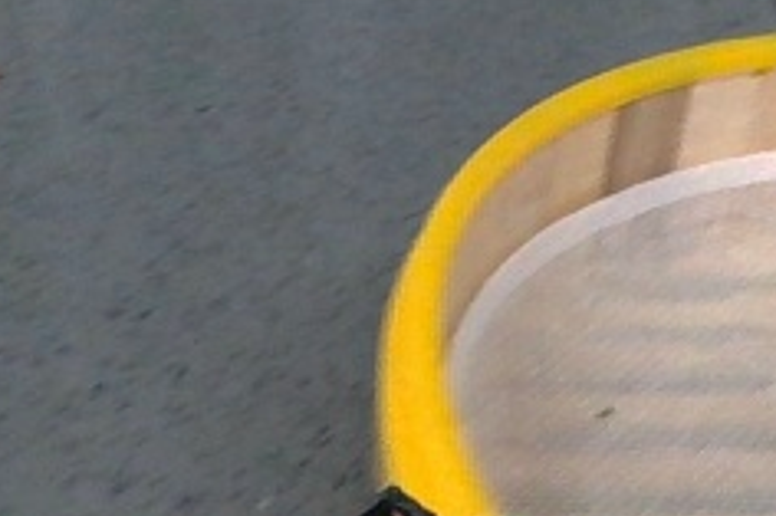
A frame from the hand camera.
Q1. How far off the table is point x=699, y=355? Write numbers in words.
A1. three centimetres

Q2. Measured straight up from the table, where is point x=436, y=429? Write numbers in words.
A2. seven centimetres

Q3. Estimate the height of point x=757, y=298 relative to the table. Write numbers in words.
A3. three centimetres

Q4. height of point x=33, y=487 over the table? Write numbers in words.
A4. zero centimetres

